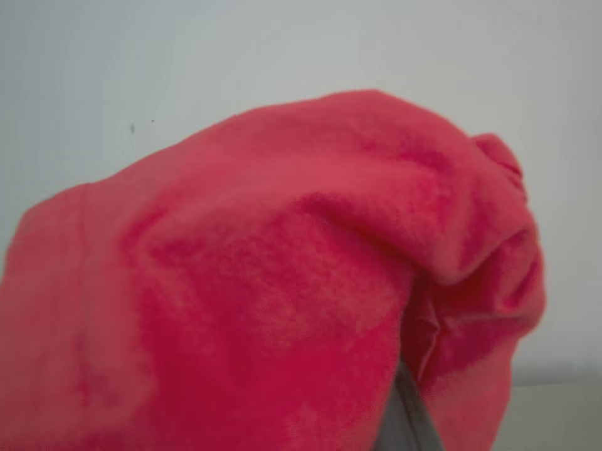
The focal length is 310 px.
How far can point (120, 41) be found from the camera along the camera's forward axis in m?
0.31

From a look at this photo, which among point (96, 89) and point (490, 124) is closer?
point (96, 89)

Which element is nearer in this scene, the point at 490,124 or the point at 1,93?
the point at 1,93

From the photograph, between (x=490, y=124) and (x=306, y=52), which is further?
(x=490, y=124)

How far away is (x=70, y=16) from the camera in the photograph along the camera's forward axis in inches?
11.79

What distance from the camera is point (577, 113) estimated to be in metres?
0.36

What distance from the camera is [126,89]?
32.0cm

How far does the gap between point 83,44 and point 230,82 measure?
0.13 meters

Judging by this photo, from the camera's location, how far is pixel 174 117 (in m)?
0.33

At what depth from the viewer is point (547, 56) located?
13.26 inches

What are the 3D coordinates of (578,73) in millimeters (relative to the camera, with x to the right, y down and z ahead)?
(341, -190, 343)

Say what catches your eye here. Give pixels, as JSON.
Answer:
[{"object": "clothing", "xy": [261, 281]}]

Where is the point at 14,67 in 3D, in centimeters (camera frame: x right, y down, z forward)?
(-26.4, -14.6, 30.6)

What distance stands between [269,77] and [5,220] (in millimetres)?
314

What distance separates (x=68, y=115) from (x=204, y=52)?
0.14m

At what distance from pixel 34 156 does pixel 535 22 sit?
1.816 feet

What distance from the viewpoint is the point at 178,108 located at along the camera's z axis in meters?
0.33

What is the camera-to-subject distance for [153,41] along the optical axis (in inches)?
12.26
